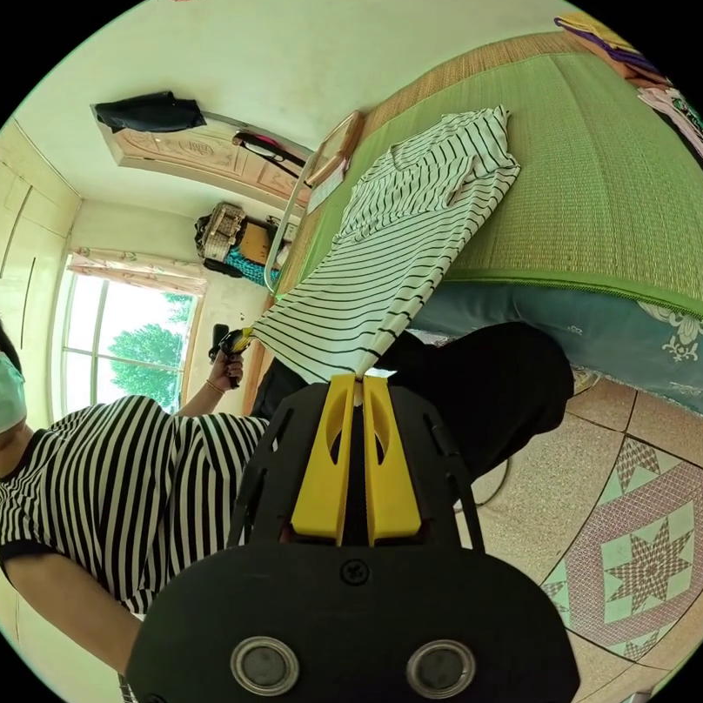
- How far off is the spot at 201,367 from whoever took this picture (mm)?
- 2696 mm
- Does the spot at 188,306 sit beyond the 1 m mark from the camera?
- yes
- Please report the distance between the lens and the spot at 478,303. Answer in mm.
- 333 mm
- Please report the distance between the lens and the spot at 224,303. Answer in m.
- 2.72 m
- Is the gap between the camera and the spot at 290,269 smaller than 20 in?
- no
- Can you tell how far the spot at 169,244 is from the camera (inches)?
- 88 in
